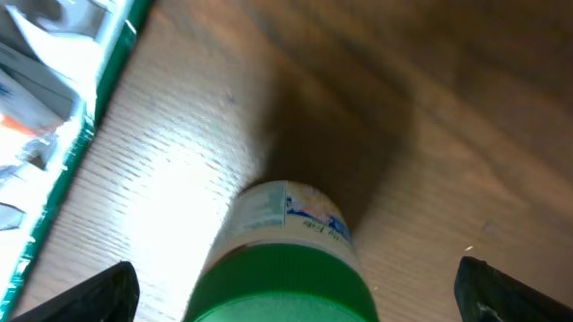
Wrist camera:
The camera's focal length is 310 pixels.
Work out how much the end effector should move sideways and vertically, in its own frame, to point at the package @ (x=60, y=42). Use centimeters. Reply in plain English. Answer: The in-plane displacement from the gripper axis to the package @ (x=60, y=42) amounts to 9 centimeters left and 7 centimeters up.
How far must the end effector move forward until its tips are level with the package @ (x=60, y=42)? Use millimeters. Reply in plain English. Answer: The remaining forward travel before the fingers are even with the package @ (x=60, y=42) is 64 millimeters.
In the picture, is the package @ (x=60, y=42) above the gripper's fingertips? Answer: Yes.
